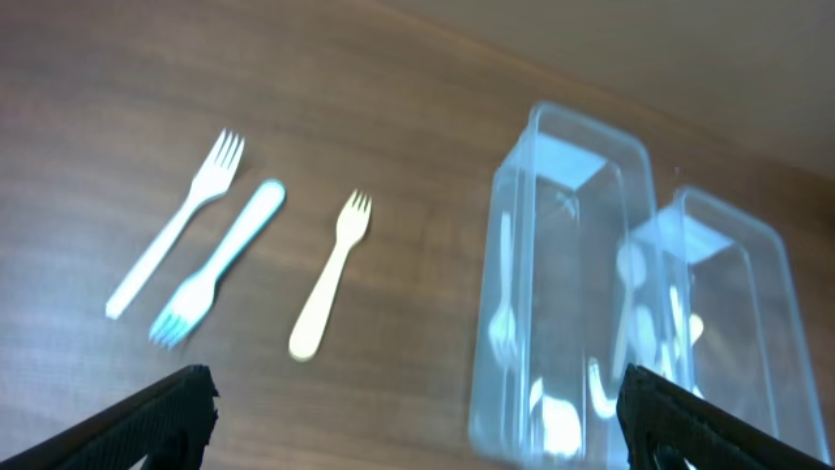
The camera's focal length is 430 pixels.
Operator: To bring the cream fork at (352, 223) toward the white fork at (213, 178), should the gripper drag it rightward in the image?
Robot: No.
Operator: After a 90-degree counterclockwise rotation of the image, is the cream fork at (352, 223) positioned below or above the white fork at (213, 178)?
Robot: Above.
